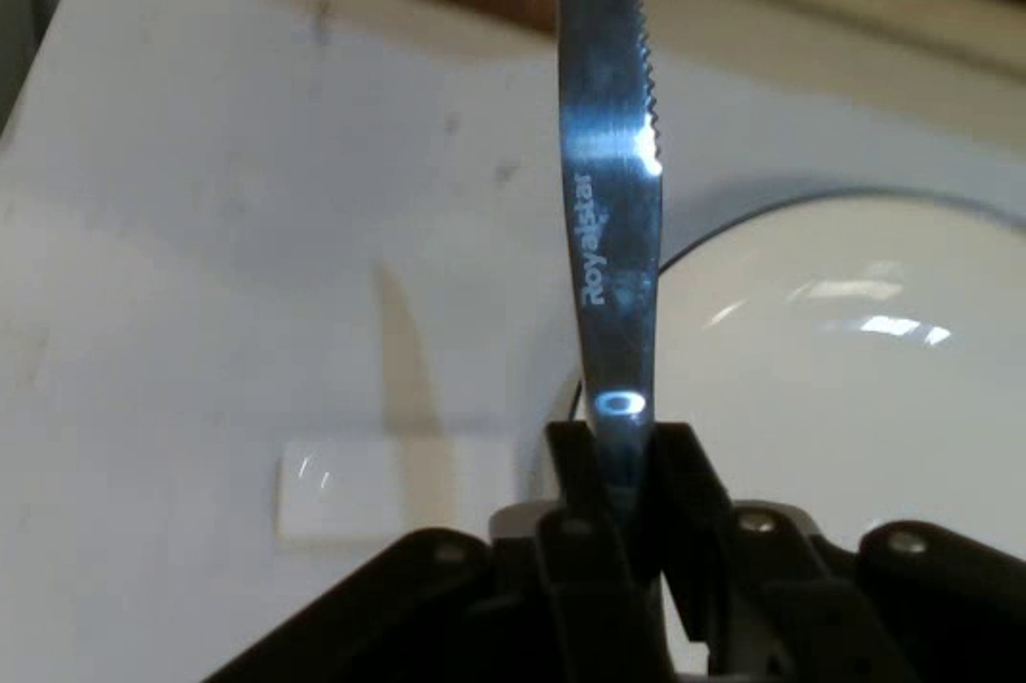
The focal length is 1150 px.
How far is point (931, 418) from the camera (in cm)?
35.6
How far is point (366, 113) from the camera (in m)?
0.42
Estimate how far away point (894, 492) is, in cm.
35.0
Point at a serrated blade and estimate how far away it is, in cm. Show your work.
Location: (605, 155)
Opposite edges: (564, 182), (661, 176)
Span in the image = sqrt((661 - 564)^2 + (182 - 176)^2) = 97 px
True span ≈ 1.4 cm
Depth = focal length * true span / span in the image = 1150 * 1.4 / 97 = 16.6 cm
